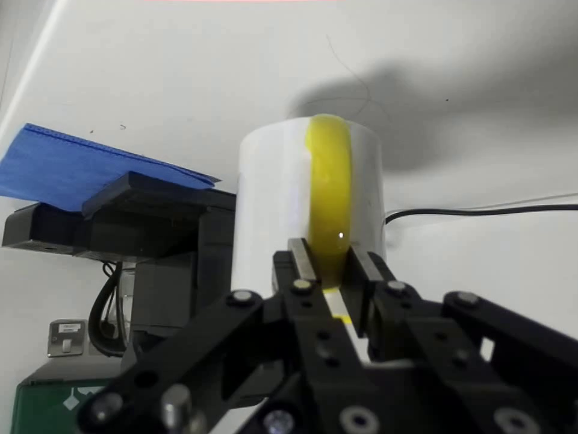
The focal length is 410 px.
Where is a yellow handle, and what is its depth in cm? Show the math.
Pixel: (329, 137)
Edges: (328, 114), (330, 287)
Apparent size = √((330 - 328)² + (287 - 114)²) = 173 px
Actual size ≈ 7.2 cm
Depth = focal length × actual size / apparent size = 410 × 7.2 / 173 = 17.1 cm
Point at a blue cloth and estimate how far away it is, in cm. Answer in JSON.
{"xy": [58, 167], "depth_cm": 43.6}
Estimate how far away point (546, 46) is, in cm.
23.1
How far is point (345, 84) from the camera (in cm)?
27.2
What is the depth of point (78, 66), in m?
0.262
